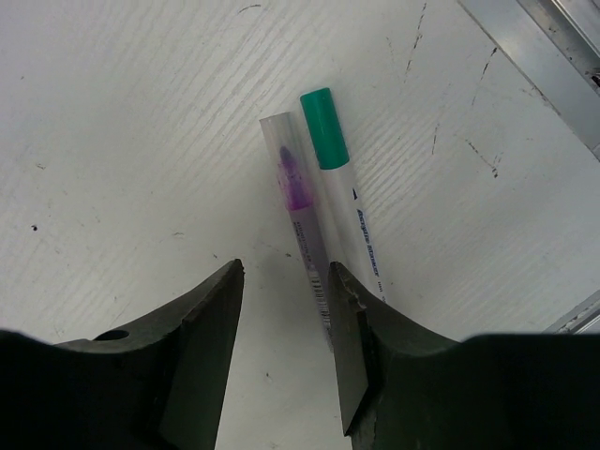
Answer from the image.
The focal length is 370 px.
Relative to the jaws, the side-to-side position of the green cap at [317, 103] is 1.3 cm to the right.
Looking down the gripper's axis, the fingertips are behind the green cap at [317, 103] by 4.5 cm.
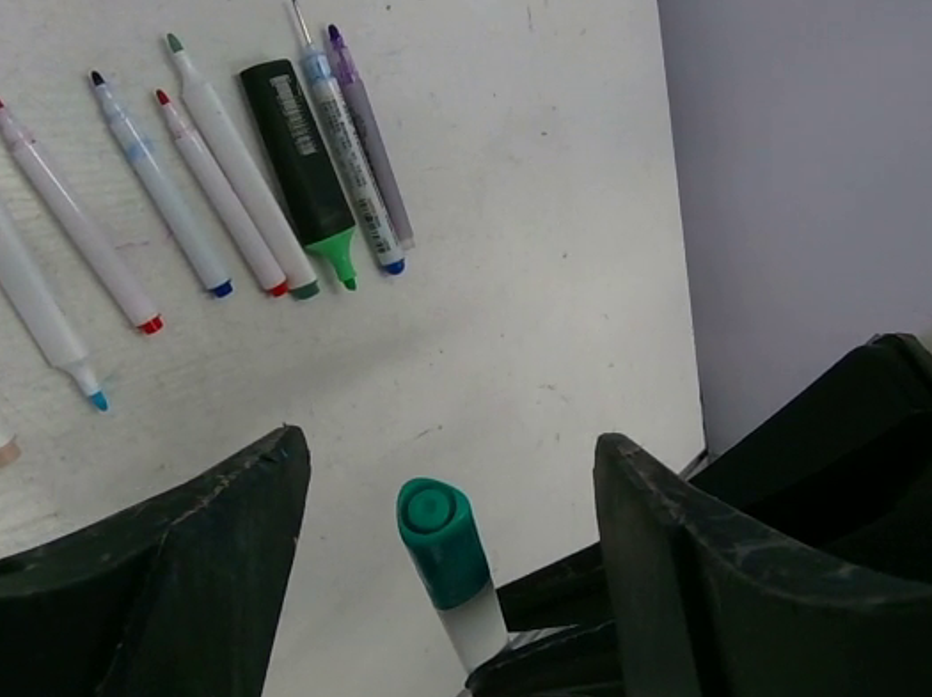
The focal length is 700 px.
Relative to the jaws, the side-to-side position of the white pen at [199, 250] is 9.9 cm to the left.
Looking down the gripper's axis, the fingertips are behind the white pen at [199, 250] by 11.8 cm.
